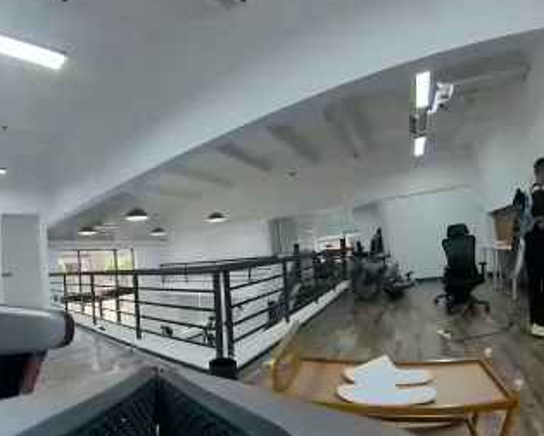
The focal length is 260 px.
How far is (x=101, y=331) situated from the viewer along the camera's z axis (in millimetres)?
2930

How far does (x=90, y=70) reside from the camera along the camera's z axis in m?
2.550

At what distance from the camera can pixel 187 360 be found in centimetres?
220.0

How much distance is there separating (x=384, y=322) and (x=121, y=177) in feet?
13.252

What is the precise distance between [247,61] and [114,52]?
170.2 cm

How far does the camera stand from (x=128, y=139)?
2.998 meters

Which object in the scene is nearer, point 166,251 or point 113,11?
point 113,11

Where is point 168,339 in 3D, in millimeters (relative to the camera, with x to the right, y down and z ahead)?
(-1117, 1433, 2660)

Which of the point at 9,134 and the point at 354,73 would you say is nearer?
the point at 354,73

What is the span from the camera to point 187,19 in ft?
7.897

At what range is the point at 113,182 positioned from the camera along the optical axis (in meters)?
3.060

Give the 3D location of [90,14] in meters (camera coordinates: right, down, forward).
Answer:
(-1.591, -2.172, 1.854)

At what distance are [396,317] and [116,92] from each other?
5.172 meters

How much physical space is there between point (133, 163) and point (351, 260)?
15.227ft

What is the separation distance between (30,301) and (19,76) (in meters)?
4.364

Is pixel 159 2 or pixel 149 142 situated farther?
pixel 149 142

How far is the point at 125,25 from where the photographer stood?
2166 millimetres

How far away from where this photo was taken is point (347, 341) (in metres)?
2.996

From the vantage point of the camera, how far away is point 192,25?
2.515 m

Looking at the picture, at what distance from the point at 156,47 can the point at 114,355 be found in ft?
12.194

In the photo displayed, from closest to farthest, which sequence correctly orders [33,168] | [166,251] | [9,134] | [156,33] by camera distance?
[156,33]
[9,134]
[33,168]
[166,251]

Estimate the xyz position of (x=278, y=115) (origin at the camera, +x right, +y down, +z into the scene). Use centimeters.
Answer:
(8.5, -82.0, 213.2)

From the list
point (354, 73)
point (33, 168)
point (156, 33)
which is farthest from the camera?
point (33, 168)
